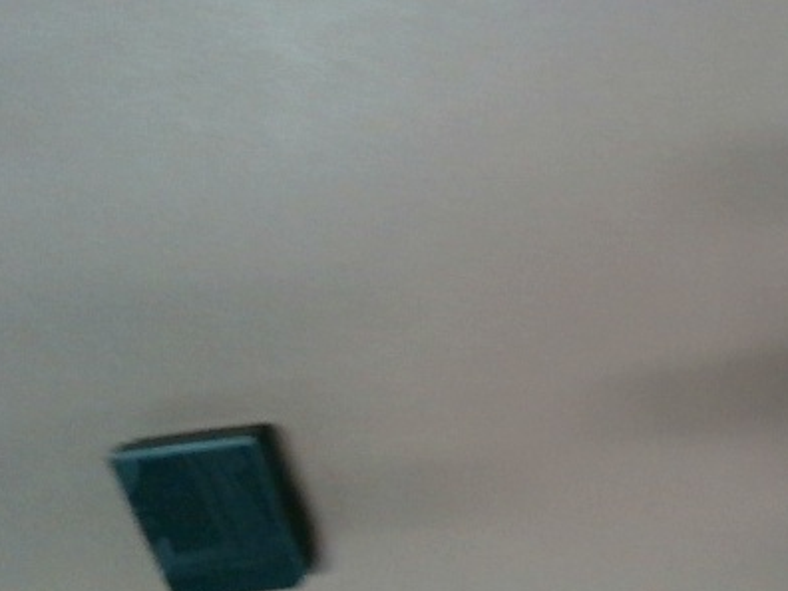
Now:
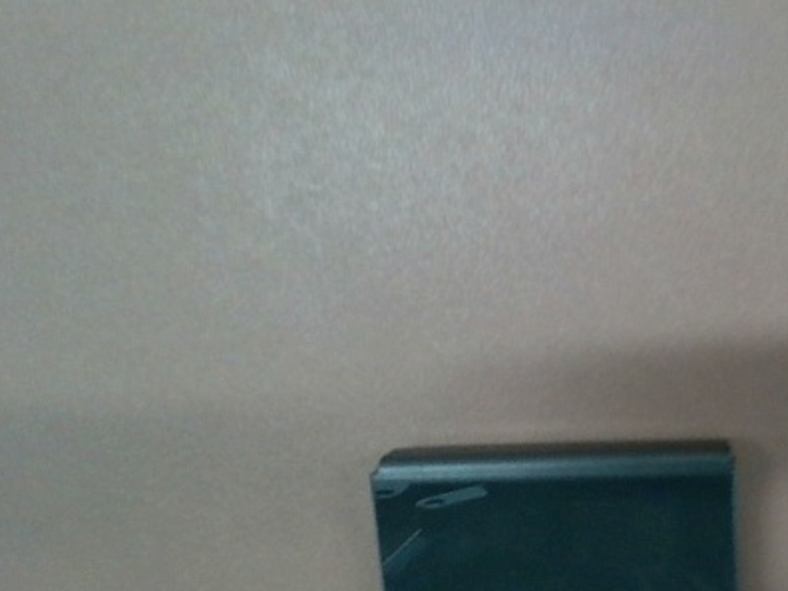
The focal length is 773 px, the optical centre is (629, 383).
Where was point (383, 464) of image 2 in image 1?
[114, 461]
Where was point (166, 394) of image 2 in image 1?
[16, 436]
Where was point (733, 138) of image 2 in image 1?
[232, 302]
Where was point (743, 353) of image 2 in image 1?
[265, 392]
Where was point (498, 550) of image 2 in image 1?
[174, 490]
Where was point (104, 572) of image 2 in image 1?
[14, 515]
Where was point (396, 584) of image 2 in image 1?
[136, 508]
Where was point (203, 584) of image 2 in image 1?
[62, 515]
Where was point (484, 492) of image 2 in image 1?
[159, 468]
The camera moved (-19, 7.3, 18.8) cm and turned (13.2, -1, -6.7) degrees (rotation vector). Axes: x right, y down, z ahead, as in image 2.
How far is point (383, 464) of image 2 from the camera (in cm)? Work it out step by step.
Same point in image 1: (114, 461)
Lens distortion: small
Corrected for the turn = (114, 461) rotated by (-13.2, 1, 6.7) degrees = (96, 583)
Parallax in x = 96 − 383 = -287 px
Pixels from centre = 96 − 629 = -533 px
Depth = (focal length × move right − pixels from centre × move ahead) ÷ parallax = (773 × (-19) − (-533) × 18.8) ÷ (-287) = (-14687 − (-10020.4)) ÷ (-287) = -4666.6 ÷ (-287) = 16.3 cm
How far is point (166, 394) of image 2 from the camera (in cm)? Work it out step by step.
Same point in image 1: (16, 436)
Lens distortion: too large to triangulate
Depth by eye ≈ 17.2 cm
